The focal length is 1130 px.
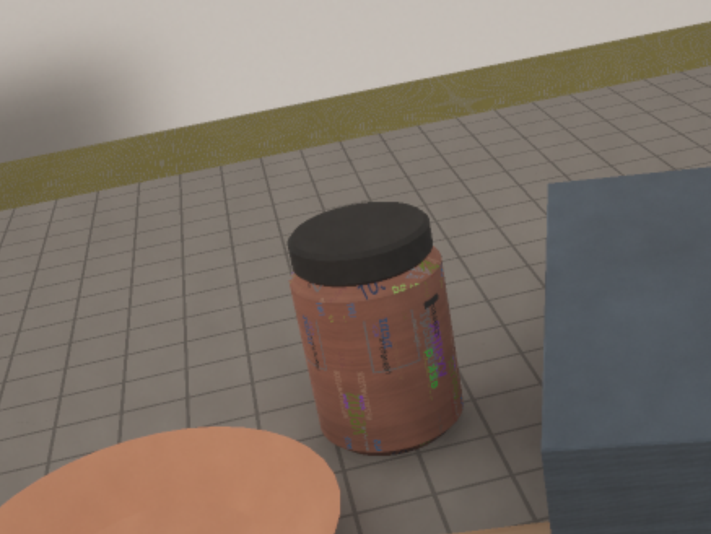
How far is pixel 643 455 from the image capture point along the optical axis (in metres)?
0.339

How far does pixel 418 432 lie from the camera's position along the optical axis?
0.498 meters

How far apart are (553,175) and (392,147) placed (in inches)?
6.73

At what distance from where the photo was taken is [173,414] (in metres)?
0.578

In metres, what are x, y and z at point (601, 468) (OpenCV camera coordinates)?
(0.076, 0.062, 0.344)

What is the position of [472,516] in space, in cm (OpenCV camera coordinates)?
(4.8, 10.2, 45.4)

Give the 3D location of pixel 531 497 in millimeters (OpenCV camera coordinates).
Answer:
(73, 95, 459)

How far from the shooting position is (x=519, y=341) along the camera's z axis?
58.5 cm

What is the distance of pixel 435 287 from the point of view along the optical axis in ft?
1.594

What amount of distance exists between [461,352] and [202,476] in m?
0.159

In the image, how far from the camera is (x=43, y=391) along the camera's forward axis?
629 millimetres

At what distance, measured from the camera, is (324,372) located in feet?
1.623

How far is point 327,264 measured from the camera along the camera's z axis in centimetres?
47.0

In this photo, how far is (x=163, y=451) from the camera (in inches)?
19.96
